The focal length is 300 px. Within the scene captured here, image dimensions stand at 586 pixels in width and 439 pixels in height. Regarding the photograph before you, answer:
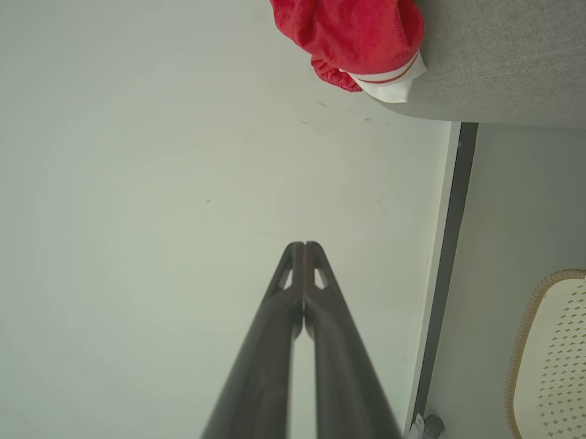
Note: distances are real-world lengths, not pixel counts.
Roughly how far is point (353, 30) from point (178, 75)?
17.79 inches

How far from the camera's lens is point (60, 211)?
63.2 cm

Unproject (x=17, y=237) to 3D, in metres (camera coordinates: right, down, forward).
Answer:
(-0.568, 0.038, 0.642)

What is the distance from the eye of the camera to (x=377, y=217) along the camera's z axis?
68.6cm

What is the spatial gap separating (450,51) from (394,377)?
36.62 inches

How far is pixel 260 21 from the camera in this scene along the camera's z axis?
0.54 m

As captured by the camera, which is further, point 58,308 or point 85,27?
point 58,308

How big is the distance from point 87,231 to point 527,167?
0.89m

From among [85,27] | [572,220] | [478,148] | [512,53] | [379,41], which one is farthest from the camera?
[478,148]

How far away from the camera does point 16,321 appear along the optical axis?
28.03 inches

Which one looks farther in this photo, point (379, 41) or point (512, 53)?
point (379, 41)

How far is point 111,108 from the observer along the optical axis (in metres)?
0.58

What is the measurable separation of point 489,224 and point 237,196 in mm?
561

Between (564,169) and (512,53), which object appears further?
(564,169)

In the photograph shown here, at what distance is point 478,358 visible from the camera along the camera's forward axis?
2.204 ft

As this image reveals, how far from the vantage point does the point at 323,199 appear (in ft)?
2.18

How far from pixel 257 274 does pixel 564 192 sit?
0.62 meters

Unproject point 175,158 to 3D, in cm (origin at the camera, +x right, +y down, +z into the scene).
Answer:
(-22.9, -11.9, 61.8)

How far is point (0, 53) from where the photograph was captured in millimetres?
528

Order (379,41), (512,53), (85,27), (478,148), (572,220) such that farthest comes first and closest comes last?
(478,148), (85,27), (572,220), (379,41), (512,53)

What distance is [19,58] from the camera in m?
0.53

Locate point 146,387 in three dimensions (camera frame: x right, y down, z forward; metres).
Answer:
(-0.406, 0.468, 0.822)

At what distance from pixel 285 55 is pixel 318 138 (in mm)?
157
